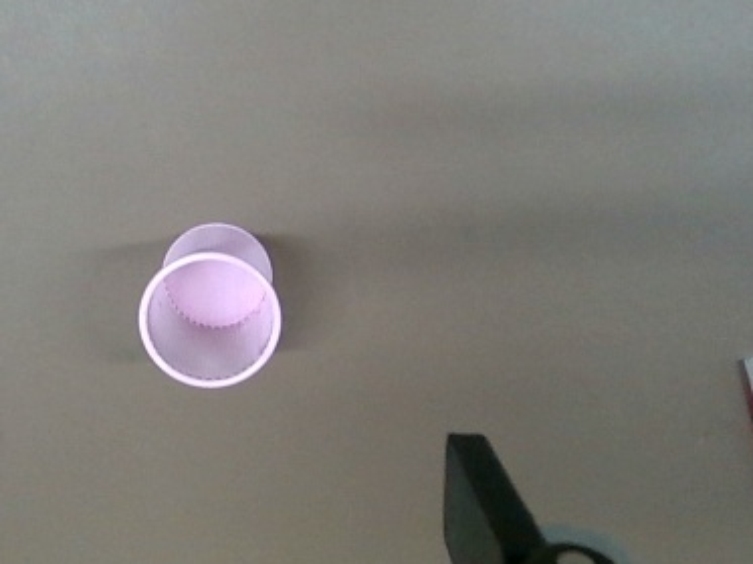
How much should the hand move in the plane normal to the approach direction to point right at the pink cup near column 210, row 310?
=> left 3.0cm and down 6.7cm
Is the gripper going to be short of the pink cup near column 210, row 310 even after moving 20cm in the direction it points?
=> yep
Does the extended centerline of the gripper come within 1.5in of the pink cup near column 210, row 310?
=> nope
